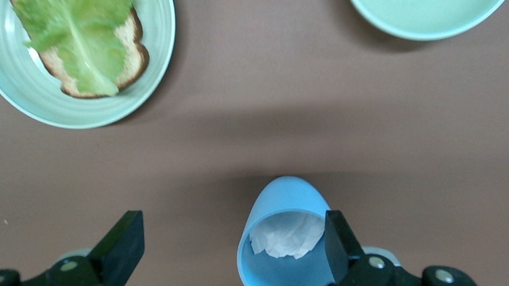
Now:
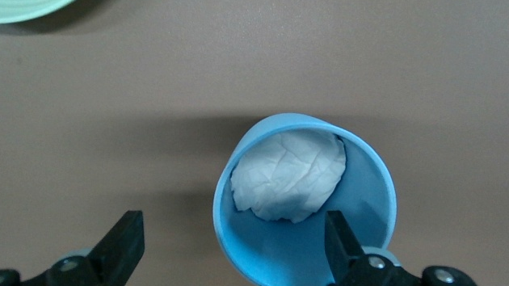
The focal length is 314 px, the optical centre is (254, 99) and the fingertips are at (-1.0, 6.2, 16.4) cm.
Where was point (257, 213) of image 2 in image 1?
[269, 253]
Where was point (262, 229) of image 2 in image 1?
[273, 264]
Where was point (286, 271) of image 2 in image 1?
out of view
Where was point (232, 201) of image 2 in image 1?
[250, 248]
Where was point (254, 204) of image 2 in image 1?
[266, 247]
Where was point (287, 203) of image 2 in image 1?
[290, 245]
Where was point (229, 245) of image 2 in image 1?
[247, 278]
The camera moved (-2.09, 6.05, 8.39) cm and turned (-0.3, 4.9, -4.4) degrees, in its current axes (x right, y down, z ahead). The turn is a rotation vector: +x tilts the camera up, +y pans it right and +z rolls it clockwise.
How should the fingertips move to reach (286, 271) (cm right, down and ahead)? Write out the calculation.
Same point in image 1: out of view, so can't triangulate
Depth ~ 15.6 cm
Right of the camera = (x - centre x) * depth / focal length = (286 - 254) * 15.6 / 314 = 1.6 cm
Down from the camera = (y - centre y) * depth / focal length = (271 - 99) * 15.6 / 314 = 8.5 cm
From the fingertips = (right, down, depth) - fingertips = (1.6, 8.5, 15.6) - (-1.0, 6.2, 16.4) = (2.6, 2.3, -0.8) cm
Between the fingers? no
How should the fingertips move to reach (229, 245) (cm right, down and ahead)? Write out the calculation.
Same point in image 1: (247, 278)
Lens distortion: small, but the shift is too small to rely on once the turn is undone
Depth ~ 14.5 cm
Right of the camera = (x - centre x) * depth / focal length = (229 - 254) * 14.5 / 314 = -1.2 cm
Down from the camera = (y - centre y) * depth / focal length = (245 - 99) * 14.5 / 314 = 6.7 cm
From the fingertips = (right, down, depth) - fingertips = (-1.2, 6.7, 14.5) - (-1.0, 6.2, 16.4) = (-0.2, 0.5, -1.9) cm
Between the fingers? yes
